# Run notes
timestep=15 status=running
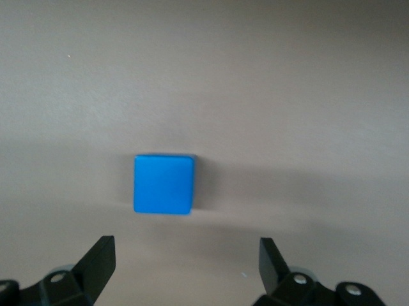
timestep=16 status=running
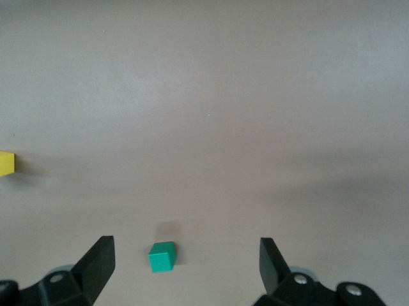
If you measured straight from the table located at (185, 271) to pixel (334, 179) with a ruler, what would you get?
approximately 428 millimeters
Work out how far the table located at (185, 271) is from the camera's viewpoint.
approximately 628 millimeters
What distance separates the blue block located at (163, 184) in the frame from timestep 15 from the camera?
approximately 205 millimeters
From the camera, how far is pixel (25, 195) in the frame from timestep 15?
approximately 258 millimeters
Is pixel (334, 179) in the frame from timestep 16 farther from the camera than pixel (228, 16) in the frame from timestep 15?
yes
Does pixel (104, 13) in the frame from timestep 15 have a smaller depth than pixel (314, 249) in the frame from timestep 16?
yes
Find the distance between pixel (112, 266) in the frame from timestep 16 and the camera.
approximately 149 millimeters
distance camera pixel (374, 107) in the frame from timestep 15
approximately 251 millimeters
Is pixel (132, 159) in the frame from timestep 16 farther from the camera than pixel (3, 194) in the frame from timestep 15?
yes
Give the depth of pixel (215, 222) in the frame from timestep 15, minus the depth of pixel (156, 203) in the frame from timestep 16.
-339 millimeters
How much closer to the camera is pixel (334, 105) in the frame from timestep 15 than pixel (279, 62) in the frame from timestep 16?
263 millimeters
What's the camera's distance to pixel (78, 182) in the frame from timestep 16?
approximately 603 millimeters
